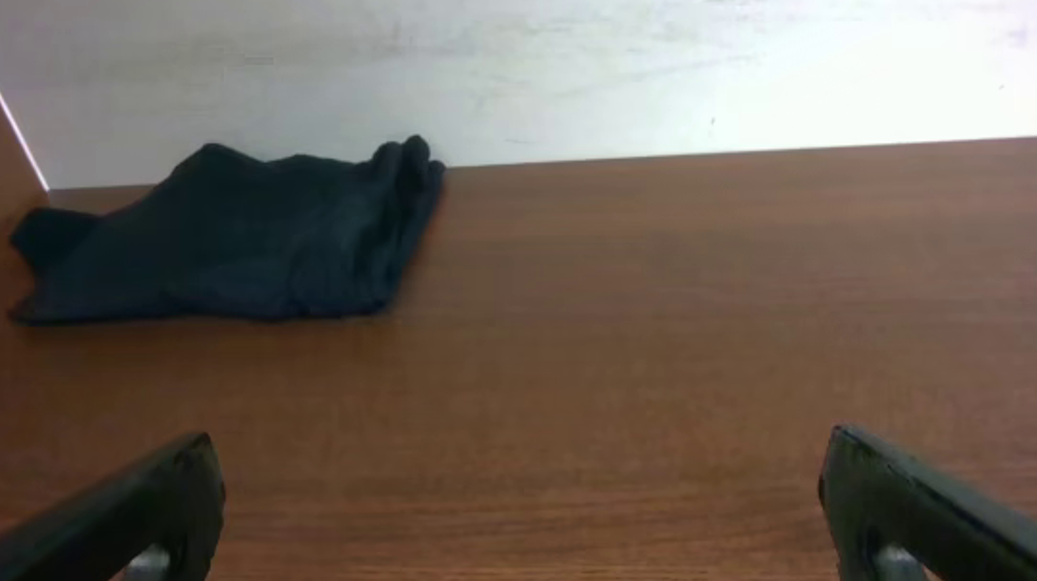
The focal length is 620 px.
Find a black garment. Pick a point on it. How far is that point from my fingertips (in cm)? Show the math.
Where the fingertips would meet: pixel (520, 463), depth ≈ 9.5 cm
Black garment: pixel (259, 239), depth ≈ 48.3 cm
Ahead = object depth - fingertip depth = 48.3 - 9.5 = 38.8 cm
Right of the fingertips ≈ -20.8 cm
Down from the fingertips ≈ -3.7 cm
Distance = √(ahead² + right² + down²) = √(38.8² + (-20.8)² + (-3.7)²) = 44.2 cm
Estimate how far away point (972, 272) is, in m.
0.418
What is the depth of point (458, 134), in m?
0.622
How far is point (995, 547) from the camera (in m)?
0.062
